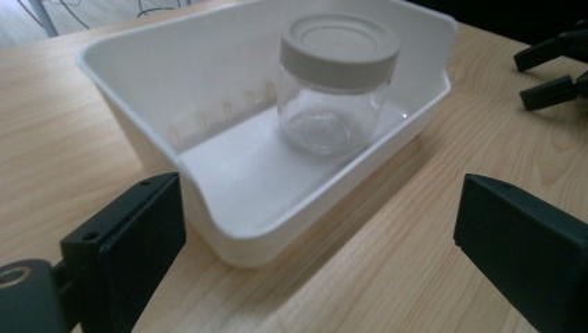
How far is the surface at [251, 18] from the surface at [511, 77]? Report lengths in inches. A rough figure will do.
13 in
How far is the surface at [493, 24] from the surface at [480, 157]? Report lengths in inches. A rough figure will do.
15 in
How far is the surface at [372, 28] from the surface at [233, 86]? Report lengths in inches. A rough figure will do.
5 in
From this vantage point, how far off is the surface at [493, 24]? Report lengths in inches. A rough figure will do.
20 in
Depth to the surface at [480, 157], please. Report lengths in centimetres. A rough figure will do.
26 cm
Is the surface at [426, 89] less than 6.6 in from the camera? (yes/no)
No
